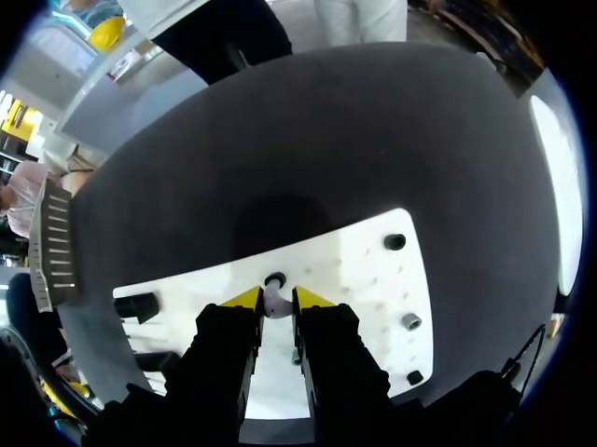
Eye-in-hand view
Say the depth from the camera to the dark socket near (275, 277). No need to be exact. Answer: Around 5 inches.
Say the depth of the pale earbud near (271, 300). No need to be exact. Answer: Around 4 inches.
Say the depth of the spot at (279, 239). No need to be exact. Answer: Around 5 inches.
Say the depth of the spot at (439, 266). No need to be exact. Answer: Around 4 inches.
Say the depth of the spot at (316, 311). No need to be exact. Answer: Around 3 inches.
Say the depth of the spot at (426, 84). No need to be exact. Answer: Around 5 inches.
